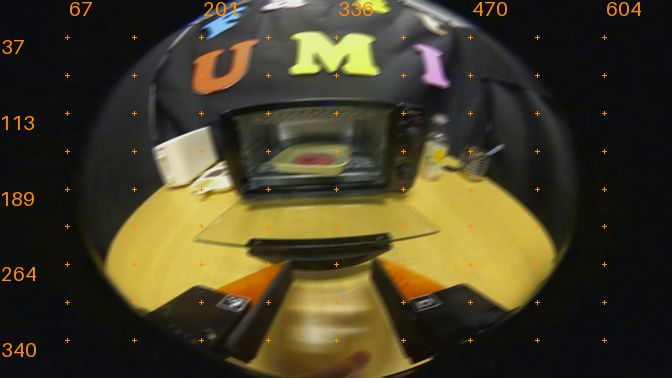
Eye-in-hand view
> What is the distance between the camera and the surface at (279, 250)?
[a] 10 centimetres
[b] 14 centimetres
[b]
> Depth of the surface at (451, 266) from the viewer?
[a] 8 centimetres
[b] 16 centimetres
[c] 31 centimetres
[b]
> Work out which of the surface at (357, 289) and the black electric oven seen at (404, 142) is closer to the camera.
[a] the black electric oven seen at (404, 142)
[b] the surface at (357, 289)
[b]
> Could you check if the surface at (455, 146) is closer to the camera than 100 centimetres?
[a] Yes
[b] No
[a]
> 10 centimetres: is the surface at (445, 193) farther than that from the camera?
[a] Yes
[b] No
[a]
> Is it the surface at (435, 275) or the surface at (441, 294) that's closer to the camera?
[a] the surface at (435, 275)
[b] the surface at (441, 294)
[b]
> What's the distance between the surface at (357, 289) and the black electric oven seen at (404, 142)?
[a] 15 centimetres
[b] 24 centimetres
[b]
